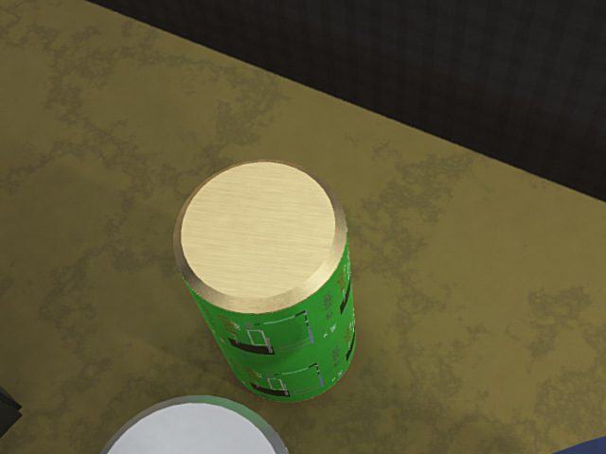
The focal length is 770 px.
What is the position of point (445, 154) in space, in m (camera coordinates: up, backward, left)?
(0.041, -0.441, -0.081)

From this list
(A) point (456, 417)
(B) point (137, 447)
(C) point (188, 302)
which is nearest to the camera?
(B) point (137, 447)

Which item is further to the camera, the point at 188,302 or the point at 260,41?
the point at 260,41

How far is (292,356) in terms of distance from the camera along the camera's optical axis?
31.9cm

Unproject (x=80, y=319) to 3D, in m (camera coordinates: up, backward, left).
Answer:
(-0.049, -0.411, 0.119)

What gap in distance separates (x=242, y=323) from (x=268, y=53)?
1.449ft

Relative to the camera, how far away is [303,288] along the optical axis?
0.906 ft

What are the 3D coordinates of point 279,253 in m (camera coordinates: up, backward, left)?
(-0.010, -0.282, 0.008)

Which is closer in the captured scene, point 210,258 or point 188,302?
point 210,258

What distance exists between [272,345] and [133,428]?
0.06 m

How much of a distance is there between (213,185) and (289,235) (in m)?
0.04

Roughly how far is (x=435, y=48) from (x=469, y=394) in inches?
11.34

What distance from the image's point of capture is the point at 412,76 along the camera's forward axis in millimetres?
607

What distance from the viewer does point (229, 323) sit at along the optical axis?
290mm

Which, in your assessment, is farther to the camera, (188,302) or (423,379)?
(188,302)

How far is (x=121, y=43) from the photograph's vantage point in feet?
1.65

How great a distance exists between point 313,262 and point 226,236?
35mm

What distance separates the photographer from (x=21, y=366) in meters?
0.40

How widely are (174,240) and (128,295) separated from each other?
13.5cm

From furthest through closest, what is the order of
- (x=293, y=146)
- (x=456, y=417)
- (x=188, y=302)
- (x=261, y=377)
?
(x=293, y=146), (x=188, y=302), (x=456, y=417), (x=261, y=377)

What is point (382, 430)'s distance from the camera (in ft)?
1.21

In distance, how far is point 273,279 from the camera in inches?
10.92

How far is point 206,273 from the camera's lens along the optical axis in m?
0.28
